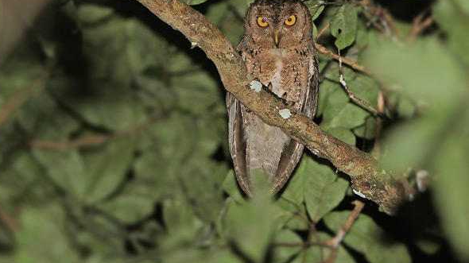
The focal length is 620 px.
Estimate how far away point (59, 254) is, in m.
0.639
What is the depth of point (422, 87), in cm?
45.4
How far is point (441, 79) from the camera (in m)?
0.459
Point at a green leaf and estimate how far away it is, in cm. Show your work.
Position in the image: (419, 69)
Edges: (368, 48), (463, 87)
Apparent size = sqrt((463 - 368)**2 + (87 - 48)**2) = 103 px
True size ~ 7.5 cm
Distance = focal length * true size / apparent size = 620 * 7.5 / 103 = 45.1 cm
